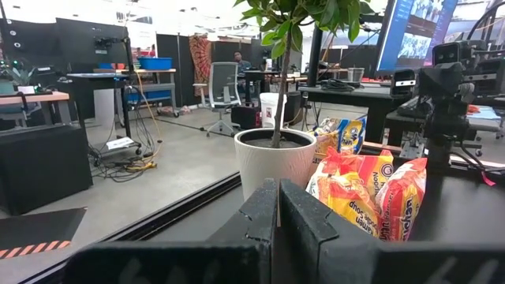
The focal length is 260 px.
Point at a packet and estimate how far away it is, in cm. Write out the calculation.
Location: (398, 198)
Edge pixels: (379, 190), (419, 204)
Apparent span = √((419 - 379)² + (204 - 190)²) = 42 px
Real span ≈ 4.8 cm
Depth = focal length × real span / apparent span = 260 × 4.8 / 42 = 29.7 cm
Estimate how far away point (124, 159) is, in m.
3.097
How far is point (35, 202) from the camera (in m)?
2.000
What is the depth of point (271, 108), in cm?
413.1
